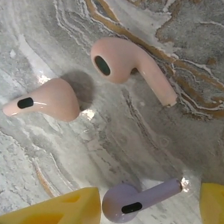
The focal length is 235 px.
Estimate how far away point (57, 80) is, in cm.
8.4
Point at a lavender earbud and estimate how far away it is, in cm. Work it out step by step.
Pixel: (137, 199)
Endpoints: (103, 212), (170, 179)
Apparent span = √((170 − 103)² + (212 − 179)²) = 75 px
Physical span ≈ 2.9 cm
Depth = focal length × physical span ÷ apparent span = 235 × 2.9 ÷ 75 = 9.1 cm
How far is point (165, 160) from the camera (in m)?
0.09
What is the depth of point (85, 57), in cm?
8.5
